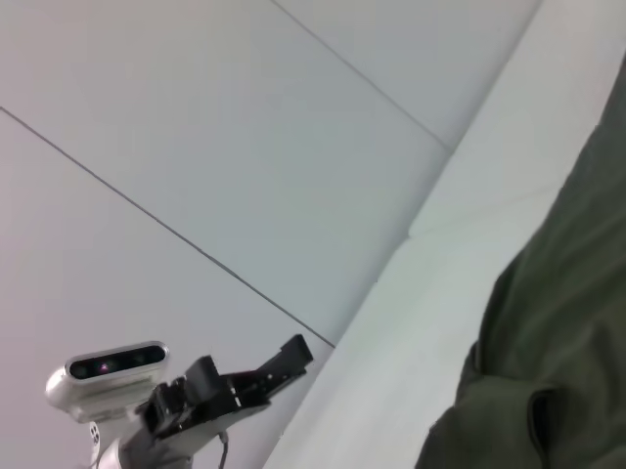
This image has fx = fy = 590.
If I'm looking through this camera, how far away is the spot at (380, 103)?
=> It's roughly 1.002 m from the lens.
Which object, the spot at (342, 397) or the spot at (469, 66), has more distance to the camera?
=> I'd go with the spot at (469, 66).
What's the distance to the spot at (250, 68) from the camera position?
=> I'd estimate 0.931 m.
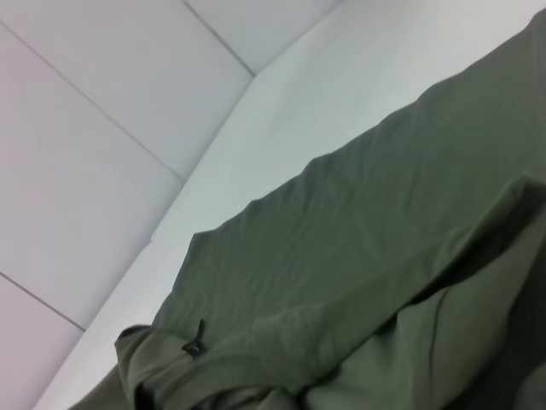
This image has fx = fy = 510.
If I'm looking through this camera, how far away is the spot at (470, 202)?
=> It's roughly 0.352 m from the lens.
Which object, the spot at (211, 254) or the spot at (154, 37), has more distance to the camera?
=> I'd go with the spot at (154, 37).
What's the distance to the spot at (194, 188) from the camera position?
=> I'd estimate 1.073 m.
